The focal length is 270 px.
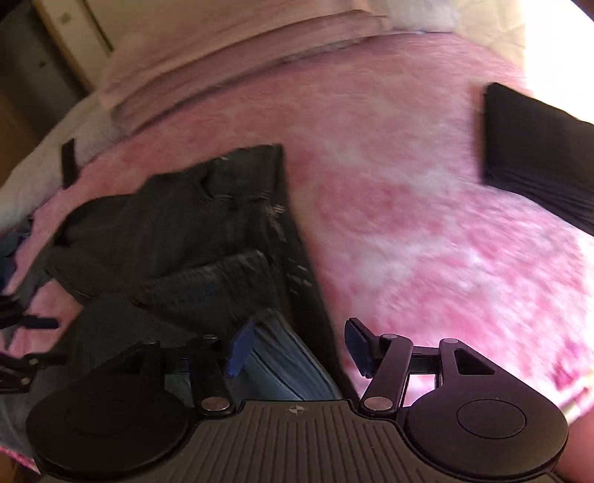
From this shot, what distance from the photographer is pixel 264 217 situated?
343mm

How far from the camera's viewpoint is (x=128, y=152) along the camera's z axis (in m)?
0.62

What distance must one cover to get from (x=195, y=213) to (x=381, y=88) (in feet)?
1.39

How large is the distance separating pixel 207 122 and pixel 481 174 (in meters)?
0.55

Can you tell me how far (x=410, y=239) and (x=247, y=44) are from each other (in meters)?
0.59

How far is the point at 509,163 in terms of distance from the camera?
0.26 metres

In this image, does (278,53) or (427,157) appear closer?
(427,157)

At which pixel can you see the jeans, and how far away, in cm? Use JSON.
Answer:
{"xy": [208, 237], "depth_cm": 36.5}

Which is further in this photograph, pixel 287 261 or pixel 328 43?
pixel 328 43

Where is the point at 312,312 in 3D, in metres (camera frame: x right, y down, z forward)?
(0.024, 0.051, 0.271)

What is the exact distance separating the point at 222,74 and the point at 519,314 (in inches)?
29.51

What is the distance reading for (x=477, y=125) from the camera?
33.4 cm

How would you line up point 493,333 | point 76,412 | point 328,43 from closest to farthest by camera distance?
1. point 76,412
2. point 493,333
3. point 328,43

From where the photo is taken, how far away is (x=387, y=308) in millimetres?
256

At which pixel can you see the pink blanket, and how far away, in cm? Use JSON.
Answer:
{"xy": [407, 208], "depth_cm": 30.1}

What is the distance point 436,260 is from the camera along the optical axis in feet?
0.86

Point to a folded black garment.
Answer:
[537, 157]

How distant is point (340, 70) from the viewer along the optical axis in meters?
0.52

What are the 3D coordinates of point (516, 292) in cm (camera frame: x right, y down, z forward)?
(24.0, 3.3, 21.5)

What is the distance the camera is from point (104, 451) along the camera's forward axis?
0.119 feet
